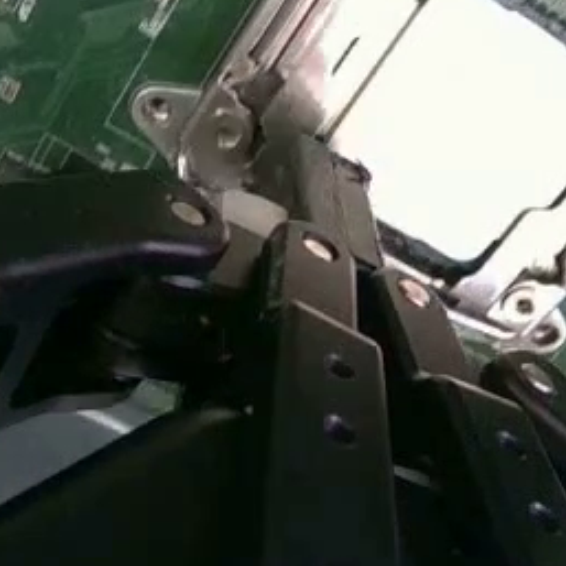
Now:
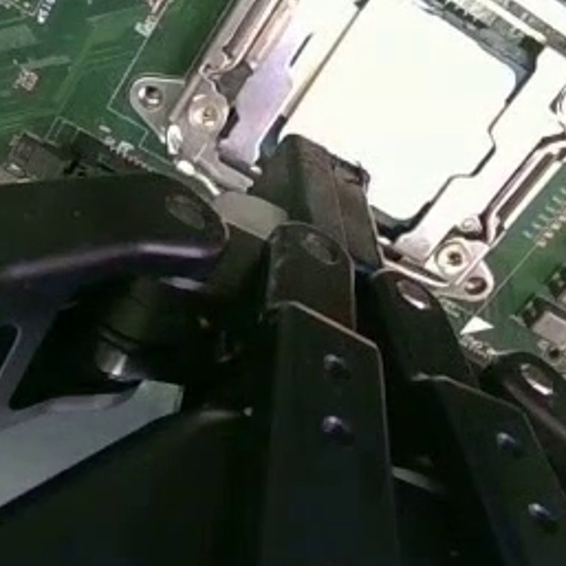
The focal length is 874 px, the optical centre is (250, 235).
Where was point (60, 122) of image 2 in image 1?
[48, 140]
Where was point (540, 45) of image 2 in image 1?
out of view
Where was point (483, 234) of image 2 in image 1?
[559, 277]
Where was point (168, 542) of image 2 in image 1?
on the gripper
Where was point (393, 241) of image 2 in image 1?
[450, 284]
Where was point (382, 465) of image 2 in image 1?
on the gripper
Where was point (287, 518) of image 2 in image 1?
on the gripper
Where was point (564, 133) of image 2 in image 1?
out of view
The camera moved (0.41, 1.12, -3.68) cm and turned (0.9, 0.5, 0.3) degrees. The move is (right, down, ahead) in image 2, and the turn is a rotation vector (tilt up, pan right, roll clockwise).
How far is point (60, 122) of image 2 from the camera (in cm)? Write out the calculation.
In image 1: (48, 140)
Lens distortion: small
Corrected for the turn = (48, 140) rotated by (-0.9, -0.5, -0.3) degrees = (40, 155)
Disparity in y = 155 - 122 = 33 px
Pixels from centre = 155 - 235 = -80 px
Depth = (focal length * move down - pixels from centre * move ahead) / disparity = (874 * 1.12 - (-80) * (-3.68)) / 33 = (978.88 - 294.4) / 33 = 684.48 / 33 = 20.7 cm
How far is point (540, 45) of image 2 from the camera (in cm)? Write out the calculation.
In image 1: out of view, so can't triangulate
Estimated depth: about 19.2 cm
